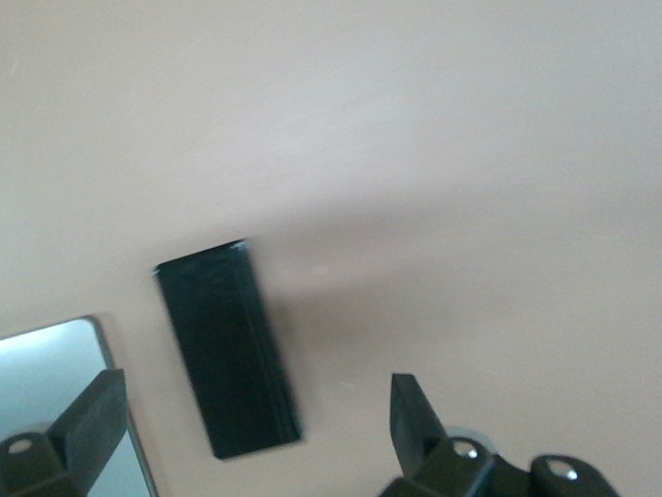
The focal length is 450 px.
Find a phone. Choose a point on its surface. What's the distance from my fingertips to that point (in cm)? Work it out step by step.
Where the fingertips would meet: at (263, 383), depth ≈ 16.4 cm
Phone: at (226, 349), depth ≈ 33.6 cm
Forward = object depth - fingertip depth = 33.6 - 16.4 = 17.2 cm
Right of the fingertips ≈ -3.9 cm
Down from the fingertips ≈ 3.8 cm
Total distance = √(forward² + right² + down²) = √(17.2² + (-3.9)² + 3.8²) = 18.0 cm
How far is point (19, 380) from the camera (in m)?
0.35
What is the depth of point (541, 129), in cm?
32.2
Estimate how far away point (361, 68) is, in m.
0.32
